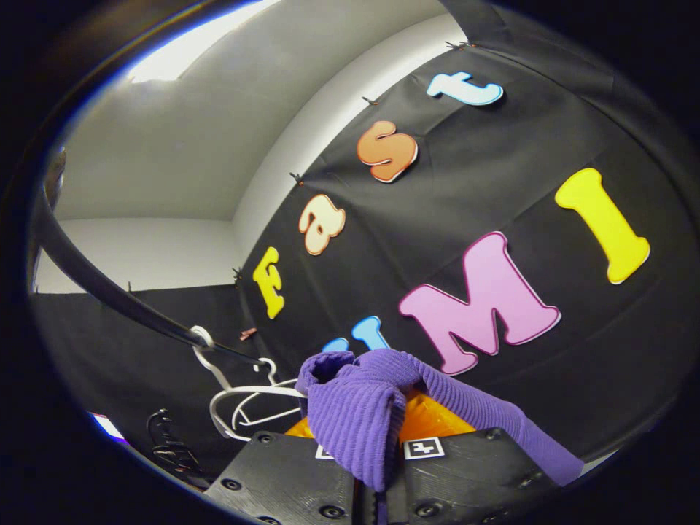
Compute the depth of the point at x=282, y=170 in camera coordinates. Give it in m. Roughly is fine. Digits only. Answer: 1.62
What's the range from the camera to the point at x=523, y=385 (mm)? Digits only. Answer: 357
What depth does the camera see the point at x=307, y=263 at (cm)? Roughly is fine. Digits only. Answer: 88
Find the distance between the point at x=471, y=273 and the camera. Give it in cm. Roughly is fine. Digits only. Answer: 48
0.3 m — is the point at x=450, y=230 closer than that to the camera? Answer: No.
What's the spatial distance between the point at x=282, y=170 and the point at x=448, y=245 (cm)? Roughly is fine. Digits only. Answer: 153
